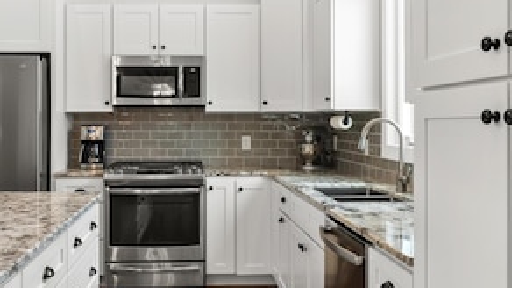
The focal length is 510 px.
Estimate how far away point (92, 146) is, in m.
4.359
